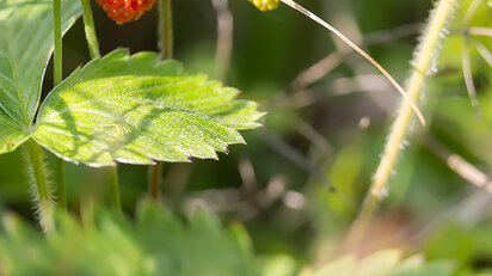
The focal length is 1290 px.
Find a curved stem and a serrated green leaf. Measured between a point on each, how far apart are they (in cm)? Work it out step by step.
Curved stem: at (406, 106), depth ≈ 18.5 cm
Serrated green leaf: at (139, 112), depth ≈ 16.8 cm
Gap across the image ≈ 3.8 cm
Depth gap = 18.5 − 16.8 = 1.7 cm
Distance = √(gap across the image² + depth gap²) = √(3.8² + 1.7²) = 4.2 cm
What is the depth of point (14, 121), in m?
0.172
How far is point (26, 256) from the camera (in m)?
0.137
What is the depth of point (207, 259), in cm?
14.6
